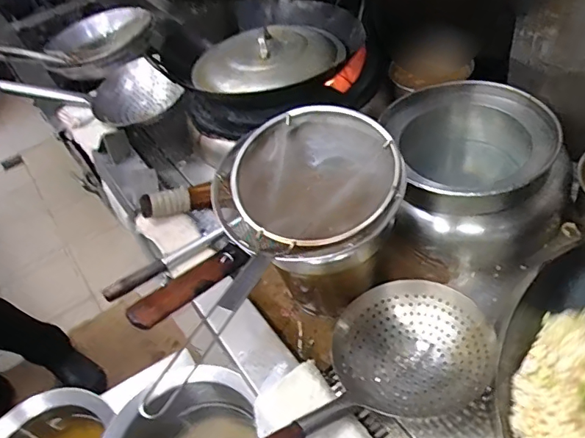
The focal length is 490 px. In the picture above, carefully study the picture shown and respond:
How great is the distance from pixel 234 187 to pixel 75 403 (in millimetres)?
534

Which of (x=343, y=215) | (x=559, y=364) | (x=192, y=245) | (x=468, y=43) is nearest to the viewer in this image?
(x=559, y=364)

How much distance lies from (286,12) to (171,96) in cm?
35.1

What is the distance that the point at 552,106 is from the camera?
896 millimetres

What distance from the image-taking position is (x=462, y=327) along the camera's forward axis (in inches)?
29.39

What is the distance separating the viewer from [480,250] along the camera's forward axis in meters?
0.856

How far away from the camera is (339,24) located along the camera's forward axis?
3.809 feet

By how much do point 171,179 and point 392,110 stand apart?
1.980ft

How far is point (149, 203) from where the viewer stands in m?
0.951

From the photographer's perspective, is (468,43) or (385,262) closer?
(385,262)

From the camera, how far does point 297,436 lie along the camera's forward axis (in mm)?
587

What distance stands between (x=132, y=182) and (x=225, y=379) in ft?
1.623

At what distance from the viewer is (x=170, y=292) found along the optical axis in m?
0.579

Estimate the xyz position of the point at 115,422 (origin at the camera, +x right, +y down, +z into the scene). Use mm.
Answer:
(-294, 339, 809)

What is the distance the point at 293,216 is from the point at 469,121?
0.438m

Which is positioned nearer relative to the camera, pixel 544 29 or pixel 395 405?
pixel 395 405

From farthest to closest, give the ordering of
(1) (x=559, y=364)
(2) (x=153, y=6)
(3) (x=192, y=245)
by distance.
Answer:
(2) (x=153, y=6) > (3) (x=192, y=245) > (1) (x=559, y=364)

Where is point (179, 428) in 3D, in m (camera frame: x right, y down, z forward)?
(-0.208, 0.388, 0.895)

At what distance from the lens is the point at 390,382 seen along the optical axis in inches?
29.13

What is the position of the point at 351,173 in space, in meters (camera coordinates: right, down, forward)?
(0.090, -0.068, 0.747)

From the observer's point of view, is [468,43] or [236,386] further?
[468,43]

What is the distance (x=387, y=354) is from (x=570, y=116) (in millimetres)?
555

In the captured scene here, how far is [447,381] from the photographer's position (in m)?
0.714
